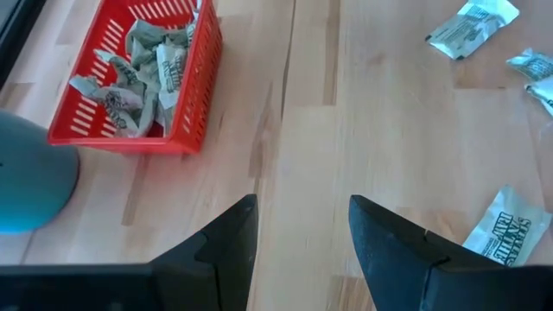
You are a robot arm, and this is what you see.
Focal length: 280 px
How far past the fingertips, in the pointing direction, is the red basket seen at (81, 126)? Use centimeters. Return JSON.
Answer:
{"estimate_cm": 13.0}
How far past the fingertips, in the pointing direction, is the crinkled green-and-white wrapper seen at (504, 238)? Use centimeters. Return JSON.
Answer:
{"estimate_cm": 4.3}
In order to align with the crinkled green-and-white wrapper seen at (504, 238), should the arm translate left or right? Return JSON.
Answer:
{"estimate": "right"}
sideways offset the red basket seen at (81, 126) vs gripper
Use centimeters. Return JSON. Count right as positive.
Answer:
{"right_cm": -17.6}
